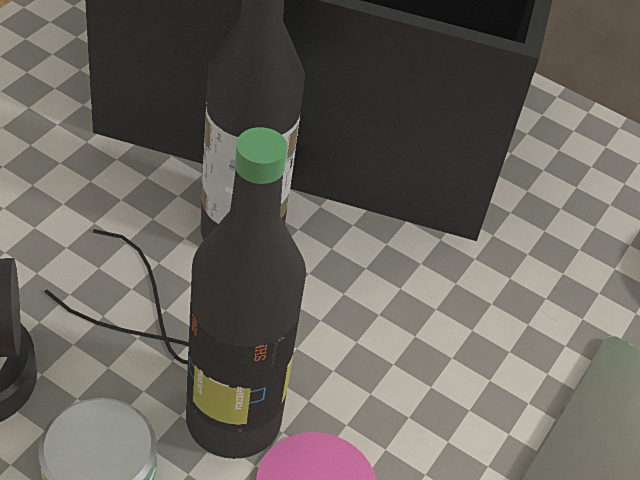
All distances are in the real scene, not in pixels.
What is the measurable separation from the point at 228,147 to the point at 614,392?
37.7 cm

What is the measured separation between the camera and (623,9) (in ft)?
4.739

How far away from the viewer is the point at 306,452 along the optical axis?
2.797 ft

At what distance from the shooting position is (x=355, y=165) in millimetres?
993

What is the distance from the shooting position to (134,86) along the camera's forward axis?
99.7cm

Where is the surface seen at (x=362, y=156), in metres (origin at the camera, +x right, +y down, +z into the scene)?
(0.038, -0.075, 0.983)

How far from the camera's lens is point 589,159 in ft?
3.649

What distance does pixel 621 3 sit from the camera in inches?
56.72

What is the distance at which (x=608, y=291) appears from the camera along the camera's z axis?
1.000 meters

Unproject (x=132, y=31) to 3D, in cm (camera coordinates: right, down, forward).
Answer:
(-16.2, -18.0, 94.9)

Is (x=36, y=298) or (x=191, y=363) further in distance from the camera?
(x=36, y=298)

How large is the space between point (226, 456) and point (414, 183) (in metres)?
0.305

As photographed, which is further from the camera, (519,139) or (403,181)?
(519,139)

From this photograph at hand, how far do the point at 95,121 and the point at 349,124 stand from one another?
25.4 centimetres

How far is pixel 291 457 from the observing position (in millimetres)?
848

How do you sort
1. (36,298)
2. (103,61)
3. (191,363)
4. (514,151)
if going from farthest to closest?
(514,151) > (103,61) > (36,298) > (191,363)

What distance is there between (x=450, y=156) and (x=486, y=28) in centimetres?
25.0

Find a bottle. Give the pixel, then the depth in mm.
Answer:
[244, 309], 705 mm
